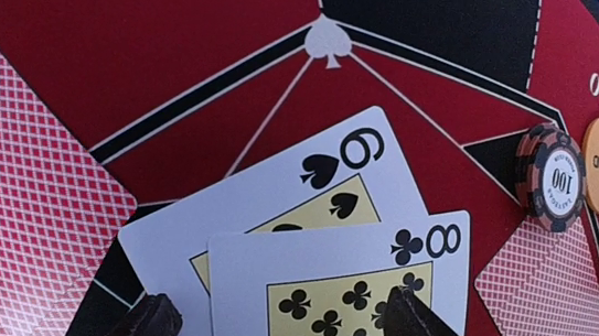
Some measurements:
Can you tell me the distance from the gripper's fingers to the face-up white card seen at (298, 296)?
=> roughly 0.4in
